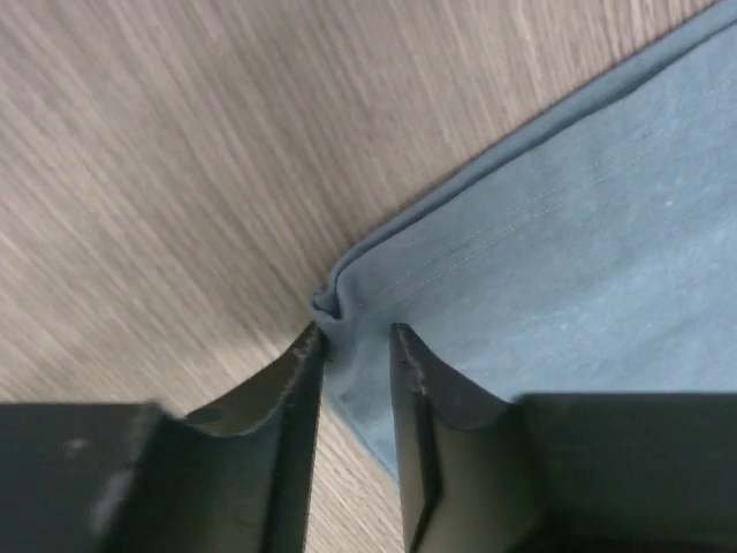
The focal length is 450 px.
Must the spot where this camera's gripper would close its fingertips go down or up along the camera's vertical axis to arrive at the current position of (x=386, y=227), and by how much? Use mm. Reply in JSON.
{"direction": "up", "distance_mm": 34}

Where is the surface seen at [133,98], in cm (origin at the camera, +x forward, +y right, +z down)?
(11.7, -6.2, -4.7)

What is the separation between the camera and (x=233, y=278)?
0.139m

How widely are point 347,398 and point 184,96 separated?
109 millimetres

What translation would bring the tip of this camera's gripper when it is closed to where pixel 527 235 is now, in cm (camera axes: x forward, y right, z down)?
(0.2, 5.6, -3.3)

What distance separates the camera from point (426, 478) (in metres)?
0.071

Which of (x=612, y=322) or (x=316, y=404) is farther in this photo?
(x=612, y=322)

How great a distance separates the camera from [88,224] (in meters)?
0.126

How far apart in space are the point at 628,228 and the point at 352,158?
3.95 inches

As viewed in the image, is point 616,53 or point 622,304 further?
point 622,304

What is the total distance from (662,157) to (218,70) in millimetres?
142

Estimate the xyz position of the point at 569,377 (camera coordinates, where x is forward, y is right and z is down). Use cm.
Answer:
(17.9, 7.9, 3.9)

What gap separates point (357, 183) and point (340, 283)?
31 millimetres

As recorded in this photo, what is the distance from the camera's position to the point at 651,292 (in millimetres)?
170

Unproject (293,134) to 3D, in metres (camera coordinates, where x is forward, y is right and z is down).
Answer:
(0.127, -0.022, -0.041)

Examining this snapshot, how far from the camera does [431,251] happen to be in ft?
0.483

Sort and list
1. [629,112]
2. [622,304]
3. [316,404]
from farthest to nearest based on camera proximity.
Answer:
[622,304] > [629,112] > [316,404]

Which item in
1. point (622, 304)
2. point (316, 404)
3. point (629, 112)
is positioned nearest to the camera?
point (316, 404)

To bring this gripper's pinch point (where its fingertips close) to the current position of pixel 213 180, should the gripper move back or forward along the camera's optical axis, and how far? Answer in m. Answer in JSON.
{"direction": "back", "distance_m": 0.022}

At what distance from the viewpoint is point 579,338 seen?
0.172 metres

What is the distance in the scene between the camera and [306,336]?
13.1 centimetres

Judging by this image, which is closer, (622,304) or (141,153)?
(141,153)

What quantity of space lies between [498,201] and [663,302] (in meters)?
0.085

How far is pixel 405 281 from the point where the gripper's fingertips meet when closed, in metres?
0.023

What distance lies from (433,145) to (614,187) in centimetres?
6.5

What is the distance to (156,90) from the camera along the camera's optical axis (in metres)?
0.117

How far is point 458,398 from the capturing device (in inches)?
3.41
